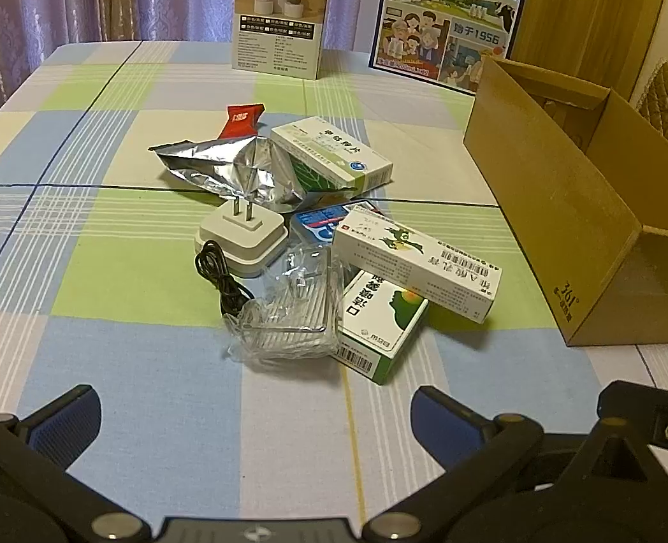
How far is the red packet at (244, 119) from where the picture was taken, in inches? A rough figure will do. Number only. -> 20
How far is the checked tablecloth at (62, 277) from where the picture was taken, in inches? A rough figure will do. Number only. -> 13
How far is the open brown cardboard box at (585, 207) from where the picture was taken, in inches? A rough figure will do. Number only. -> 14
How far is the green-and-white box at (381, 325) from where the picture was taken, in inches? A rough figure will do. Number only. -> 13
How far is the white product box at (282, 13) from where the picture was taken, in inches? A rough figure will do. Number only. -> 24
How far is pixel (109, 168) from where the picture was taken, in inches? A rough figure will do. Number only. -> 18
